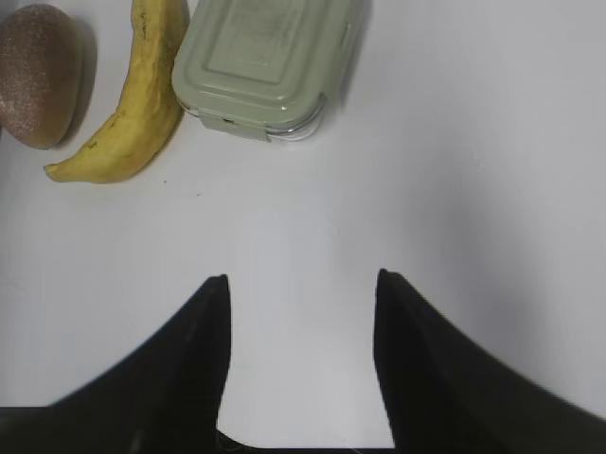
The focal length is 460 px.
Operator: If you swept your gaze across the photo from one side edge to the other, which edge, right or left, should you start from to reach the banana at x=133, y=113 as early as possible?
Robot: Left.
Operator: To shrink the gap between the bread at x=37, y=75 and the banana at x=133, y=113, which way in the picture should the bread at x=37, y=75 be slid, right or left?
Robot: Right.
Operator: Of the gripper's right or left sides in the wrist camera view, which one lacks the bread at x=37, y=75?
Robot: Right.
